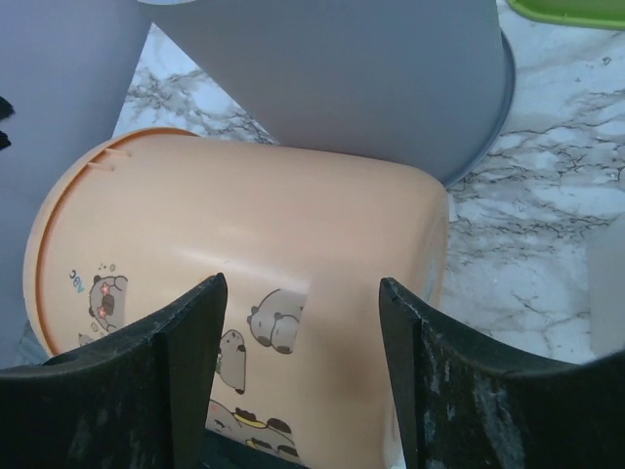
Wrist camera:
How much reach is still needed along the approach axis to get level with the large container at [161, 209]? 7.9 cm
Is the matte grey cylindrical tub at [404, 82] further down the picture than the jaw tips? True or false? False
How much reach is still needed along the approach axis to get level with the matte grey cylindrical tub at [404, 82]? 14.3 cm
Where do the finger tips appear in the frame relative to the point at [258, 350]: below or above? Above
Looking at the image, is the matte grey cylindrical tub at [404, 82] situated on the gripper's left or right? Right
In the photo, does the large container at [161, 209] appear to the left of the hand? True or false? True
